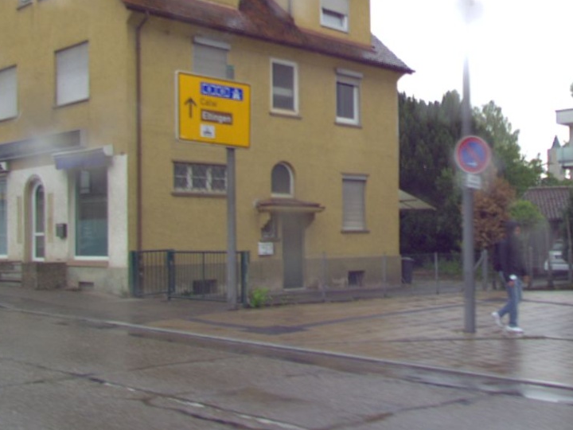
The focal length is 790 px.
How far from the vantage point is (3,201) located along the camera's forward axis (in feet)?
86.0

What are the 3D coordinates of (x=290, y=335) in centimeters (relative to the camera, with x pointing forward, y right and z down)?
(1270, 8, 187)

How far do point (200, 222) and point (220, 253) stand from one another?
101cm

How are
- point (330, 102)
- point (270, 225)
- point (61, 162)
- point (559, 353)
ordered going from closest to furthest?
point (559, 353)
point (61, 162)
point (270, 225)
point (330, 102)

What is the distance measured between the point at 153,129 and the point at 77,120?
7.72ft

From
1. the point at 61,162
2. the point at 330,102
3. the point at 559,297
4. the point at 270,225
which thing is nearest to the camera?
the point at 559,297

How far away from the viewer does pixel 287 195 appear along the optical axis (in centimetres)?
2360

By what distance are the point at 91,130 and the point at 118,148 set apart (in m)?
1.38

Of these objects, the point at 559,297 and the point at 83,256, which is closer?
the point at 559,297

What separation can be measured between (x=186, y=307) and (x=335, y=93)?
9221mm

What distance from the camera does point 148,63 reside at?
19609 mm

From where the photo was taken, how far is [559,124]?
51.2m

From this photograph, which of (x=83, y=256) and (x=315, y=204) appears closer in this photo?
(x=83, y=256)

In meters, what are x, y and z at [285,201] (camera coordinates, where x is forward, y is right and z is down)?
(22.55, -0.01, -0.35)

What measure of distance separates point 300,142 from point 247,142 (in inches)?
279

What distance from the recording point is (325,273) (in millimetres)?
23381

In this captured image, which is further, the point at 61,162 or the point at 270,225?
the point at 270,225

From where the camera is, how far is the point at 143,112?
19470 mm

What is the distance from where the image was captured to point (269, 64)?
73.2 feet

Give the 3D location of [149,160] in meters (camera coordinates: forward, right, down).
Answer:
(19.50, -3.24, -1.27)

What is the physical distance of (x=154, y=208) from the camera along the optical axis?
1959 centimetres

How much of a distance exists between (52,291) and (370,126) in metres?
10.6

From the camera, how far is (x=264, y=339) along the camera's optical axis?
12422 millimetres
